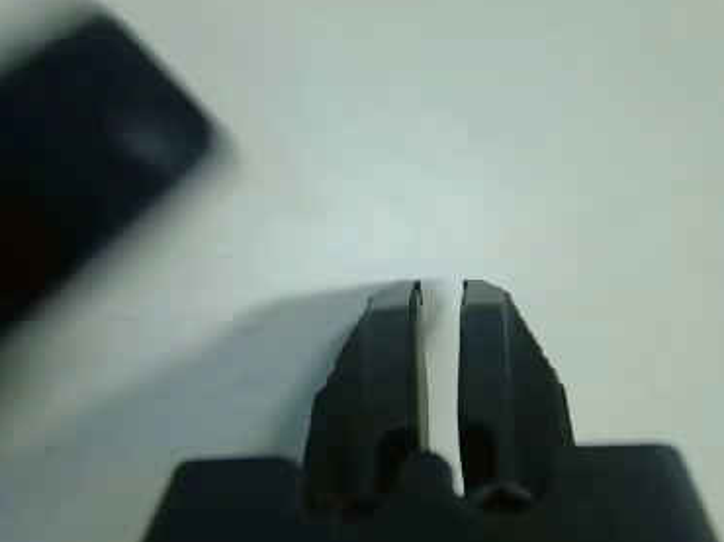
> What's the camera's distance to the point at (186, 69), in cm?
Looks like 10 cm.
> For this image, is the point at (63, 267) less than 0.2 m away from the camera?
Yes
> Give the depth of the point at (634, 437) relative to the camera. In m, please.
Maybe 0.14 m.
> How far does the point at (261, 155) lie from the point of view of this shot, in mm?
103 mm or so.
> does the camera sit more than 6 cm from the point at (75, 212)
Yes
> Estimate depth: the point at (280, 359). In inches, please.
That's 4 in.
